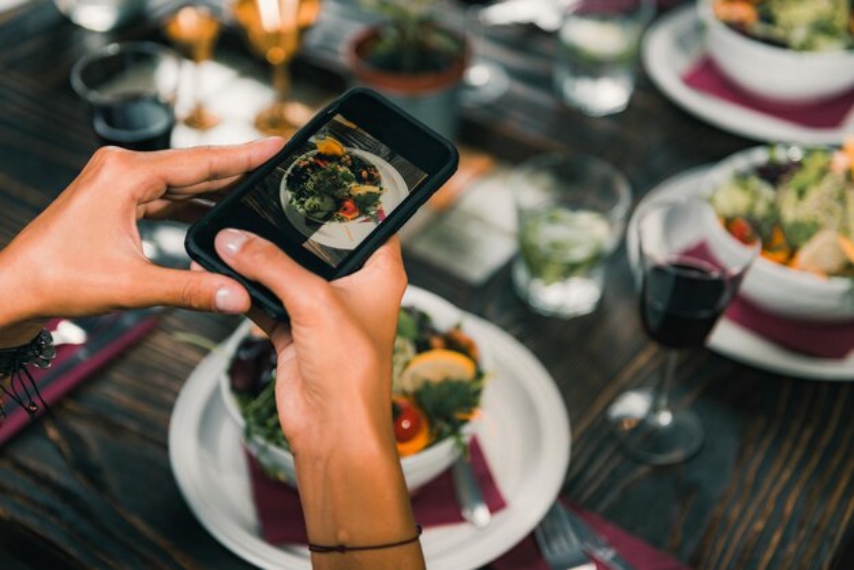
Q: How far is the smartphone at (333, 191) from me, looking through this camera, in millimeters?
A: 759 mm
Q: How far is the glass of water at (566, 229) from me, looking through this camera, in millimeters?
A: 1041 mm
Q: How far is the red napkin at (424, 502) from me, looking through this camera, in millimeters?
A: 858 mm
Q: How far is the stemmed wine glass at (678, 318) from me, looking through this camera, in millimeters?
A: 869 mm
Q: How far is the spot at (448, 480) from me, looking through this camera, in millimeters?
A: 874 mm
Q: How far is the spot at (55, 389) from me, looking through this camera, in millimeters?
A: 905 mm
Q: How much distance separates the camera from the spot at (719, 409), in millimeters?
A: 943 mm
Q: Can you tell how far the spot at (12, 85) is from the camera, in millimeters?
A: 1204 mm
